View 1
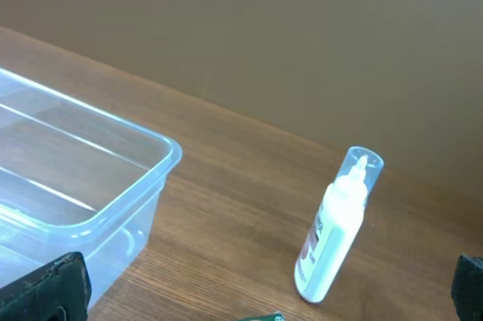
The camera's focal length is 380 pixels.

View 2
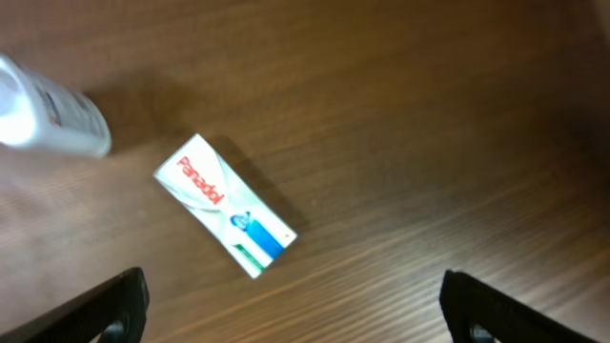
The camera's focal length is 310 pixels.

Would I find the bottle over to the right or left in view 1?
right
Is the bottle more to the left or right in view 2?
left
